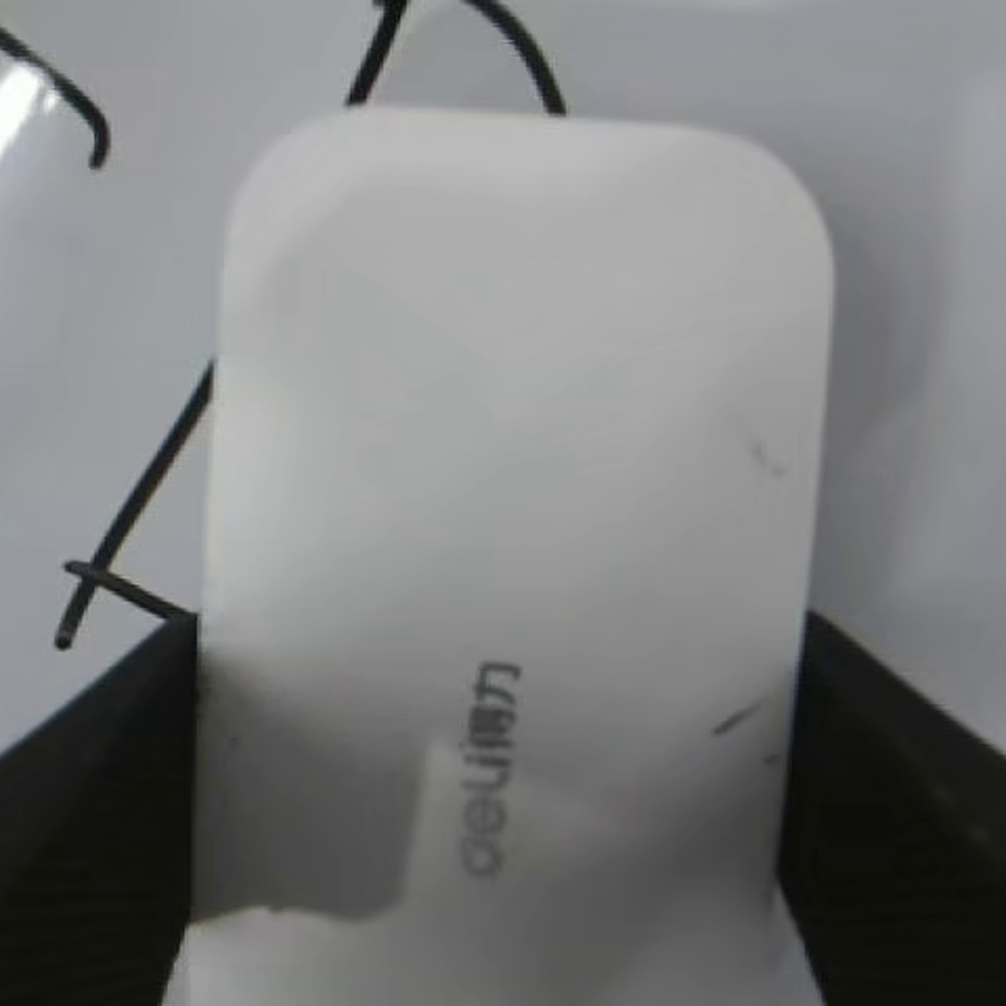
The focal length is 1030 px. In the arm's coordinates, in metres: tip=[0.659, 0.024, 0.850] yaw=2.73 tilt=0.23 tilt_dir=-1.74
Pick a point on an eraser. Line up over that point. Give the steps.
Eraser: at (514, 527)
Going straight down, the gripper lands at: (487, 680)
Offset right in the picture ≈ 0.003 m
Offset up in the picture ≈ 0.022 m
Picture right, in the arm's axes = (cos(yaw), sin(yaw)) = (cos(2.73), sin(2.73)) = (-0.916, 0.400)
Picture up, in the arm's axes = (-sin(yaw), cos(yaw)) = (-0.400, -0.916)
Move = offset right × picture right + offset up × picture up = 0.003 × (-0.916, 0.400) + 0.022 × (-0.400, -0.916) = (-0.012, -0.019) m
Goal = tip + move = (0.659, 0.024) + (-0.012, -0.019) = (0.647, 0.005) m
Distance to move = √((-0.012)² + (-0.019)²) = 0.022 m
Already lined up (within 0.02 m)? 0.022 ≥ 0.02, so no
